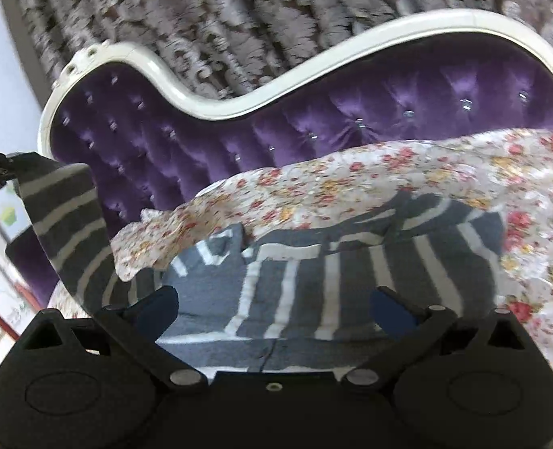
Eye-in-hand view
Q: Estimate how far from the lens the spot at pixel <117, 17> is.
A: 59 cm.
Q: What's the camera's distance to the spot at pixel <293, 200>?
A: 44 cm.
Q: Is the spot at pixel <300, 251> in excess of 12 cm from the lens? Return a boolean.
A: True
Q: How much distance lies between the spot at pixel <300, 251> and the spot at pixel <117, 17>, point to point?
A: 79 cm.
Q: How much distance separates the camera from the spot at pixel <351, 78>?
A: 43 cm.
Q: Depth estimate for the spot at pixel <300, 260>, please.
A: 28 cm.
